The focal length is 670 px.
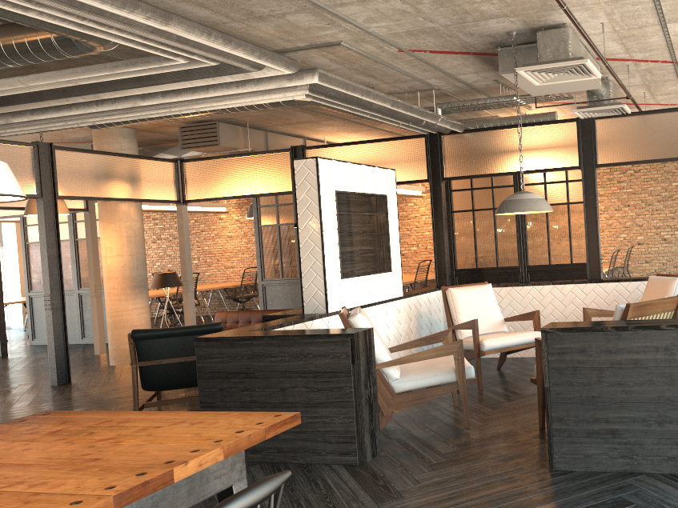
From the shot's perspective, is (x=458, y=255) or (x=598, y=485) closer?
(x=598, y=485)

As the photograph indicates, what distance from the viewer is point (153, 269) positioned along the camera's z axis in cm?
1754

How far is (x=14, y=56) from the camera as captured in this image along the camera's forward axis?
17.7ft

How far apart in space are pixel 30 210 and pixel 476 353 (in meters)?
5.84

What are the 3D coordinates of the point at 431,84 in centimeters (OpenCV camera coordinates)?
(98, -188, 743)

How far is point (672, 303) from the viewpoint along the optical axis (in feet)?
12.9

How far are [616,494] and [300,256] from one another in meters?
3.43

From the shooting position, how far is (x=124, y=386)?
8.36 m

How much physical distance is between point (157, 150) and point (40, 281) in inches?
150

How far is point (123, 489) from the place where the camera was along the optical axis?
1.93 meters

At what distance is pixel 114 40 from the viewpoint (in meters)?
4.74

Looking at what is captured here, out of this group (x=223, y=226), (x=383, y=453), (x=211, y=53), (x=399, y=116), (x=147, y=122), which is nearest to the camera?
(x=383, y=453)

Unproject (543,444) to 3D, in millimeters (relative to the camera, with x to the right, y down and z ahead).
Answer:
(1277, 1239, 4142)

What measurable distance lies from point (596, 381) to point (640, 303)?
66 centimetres

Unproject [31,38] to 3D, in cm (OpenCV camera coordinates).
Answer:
(-191, -142, 523)

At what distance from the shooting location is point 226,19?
17.9ft

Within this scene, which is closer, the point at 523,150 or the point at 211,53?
the point at 211,53

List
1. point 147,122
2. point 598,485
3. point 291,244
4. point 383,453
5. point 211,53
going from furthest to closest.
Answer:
point 291,244 > point 147,122 > point 211,53 > point 383,453 > point 598,485

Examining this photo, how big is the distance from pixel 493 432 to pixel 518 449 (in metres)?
0.45

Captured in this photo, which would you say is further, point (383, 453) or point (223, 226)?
point (223, 226)

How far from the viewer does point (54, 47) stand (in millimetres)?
5191

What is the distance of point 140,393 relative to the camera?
780 centimetres

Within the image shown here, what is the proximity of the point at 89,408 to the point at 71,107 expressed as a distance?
277cm
